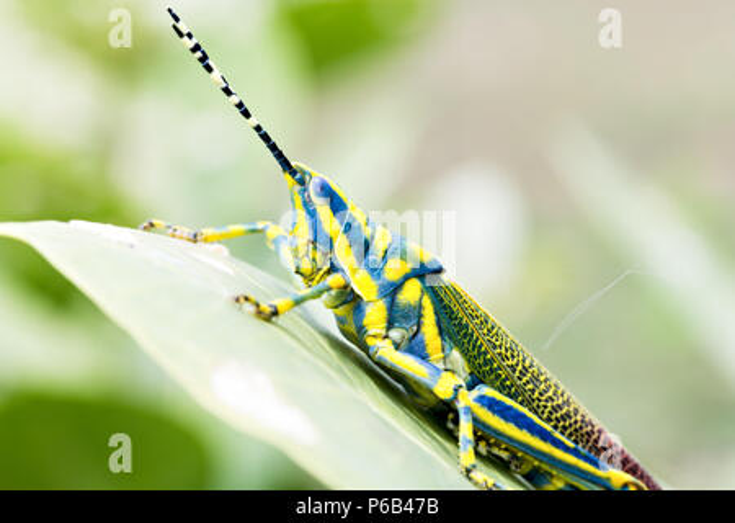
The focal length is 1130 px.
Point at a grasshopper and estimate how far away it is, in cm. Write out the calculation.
Pixel: (425, 329)
Edges: (170, 15), (655, 486)
Apparent span = sqrt((655 - 170)**2 + (486 - 15)**2) = 676 px
Actual span ~ 5.4 cm
Depth = focal length * actual span / apparent span = 1130 * 5.4 / 676 = 9.0 cm
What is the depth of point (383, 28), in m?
0.11
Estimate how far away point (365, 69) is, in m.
0.11
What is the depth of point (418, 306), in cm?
9.1
